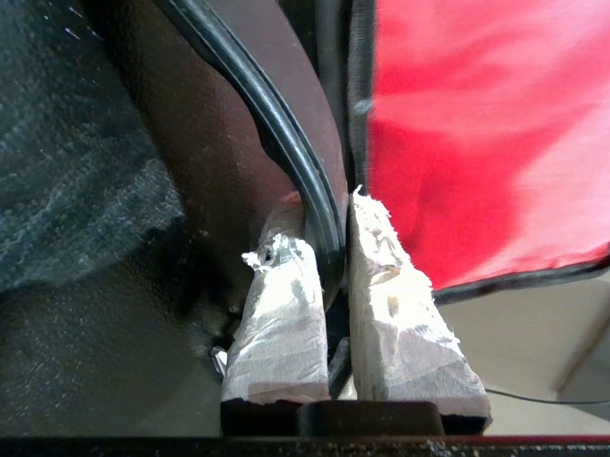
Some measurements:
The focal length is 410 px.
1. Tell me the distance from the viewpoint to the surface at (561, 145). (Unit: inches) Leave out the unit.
9.7
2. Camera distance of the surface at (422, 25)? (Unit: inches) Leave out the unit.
7.9
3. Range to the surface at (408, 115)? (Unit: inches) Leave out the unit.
9.3
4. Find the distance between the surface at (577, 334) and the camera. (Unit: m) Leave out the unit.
0.368
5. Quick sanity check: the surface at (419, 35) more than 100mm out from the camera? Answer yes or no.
Yes
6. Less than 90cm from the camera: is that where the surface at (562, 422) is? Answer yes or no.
Yes
